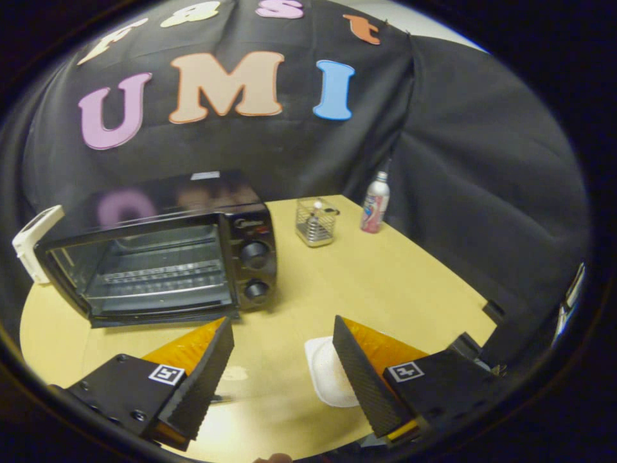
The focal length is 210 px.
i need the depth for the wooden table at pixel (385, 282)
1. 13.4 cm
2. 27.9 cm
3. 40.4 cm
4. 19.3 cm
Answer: 3
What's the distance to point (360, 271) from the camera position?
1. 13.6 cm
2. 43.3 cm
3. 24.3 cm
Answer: 2
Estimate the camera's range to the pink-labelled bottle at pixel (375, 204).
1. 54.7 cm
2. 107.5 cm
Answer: 1
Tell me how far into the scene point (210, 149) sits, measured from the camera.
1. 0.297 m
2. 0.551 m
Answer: 2
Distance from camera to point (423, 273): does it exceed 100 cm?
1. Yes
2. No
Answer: 2
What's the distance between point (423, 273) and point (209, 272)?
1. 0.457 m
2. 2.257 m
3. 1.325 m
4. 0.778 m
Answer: 1
